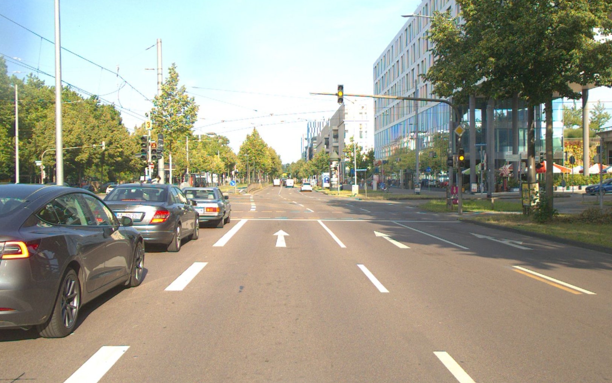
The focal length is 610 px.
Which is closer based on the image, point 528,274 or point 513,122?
point 528,274

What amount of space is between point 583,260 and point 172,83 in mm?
24052

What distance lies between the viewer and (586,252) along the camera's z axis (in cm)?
1392

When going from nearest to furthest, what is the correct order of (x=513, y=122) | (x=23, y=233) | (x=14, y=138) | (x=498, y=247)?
(x=23, y=233)
(x=498, y=247)
(x=513, y=122)
(x=14, y=138)

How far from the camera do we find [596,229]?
60.8ft

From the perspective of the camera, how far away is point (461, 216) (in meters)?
25.9

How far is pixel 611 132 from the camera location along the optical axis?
75.9 m

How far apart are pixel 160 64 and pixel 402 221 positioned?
666 inches

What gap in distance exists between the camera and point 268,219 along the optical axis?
24554 millimetres

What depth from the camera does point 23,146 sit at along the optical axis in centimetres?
7579

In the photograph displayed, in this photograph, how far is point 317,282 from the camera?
9.41 meters

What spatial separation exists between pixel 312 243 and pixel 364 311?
324 inches

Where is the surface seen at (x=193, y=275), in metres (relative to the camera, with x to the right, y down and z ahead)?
(-1.85, 1.32, 10.03)

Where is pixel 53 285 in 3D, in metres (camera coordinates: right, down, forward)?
(-2.29, 0.81, 5.52)

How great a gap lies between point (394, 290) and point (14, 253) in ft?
17.1

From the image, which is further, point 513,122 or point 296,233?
point 513,122

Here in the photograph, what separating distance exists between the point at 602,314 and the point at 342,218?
60.3ft

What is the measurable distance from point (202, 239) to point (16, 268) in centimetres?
1087

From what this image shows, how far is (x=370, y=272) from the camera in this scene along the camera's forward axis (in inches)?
411

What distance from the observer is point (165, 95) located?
31.1 m

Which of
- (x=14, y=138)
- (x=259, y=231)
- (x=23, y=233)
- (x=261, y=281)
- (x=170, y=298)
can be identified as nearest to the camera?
(x=23, y=233)

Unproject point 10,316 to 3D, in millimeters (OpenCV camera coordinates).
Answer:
(-2475, 999, 5110)

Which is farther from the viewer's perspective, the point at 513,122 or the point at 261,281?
the point at 513,122
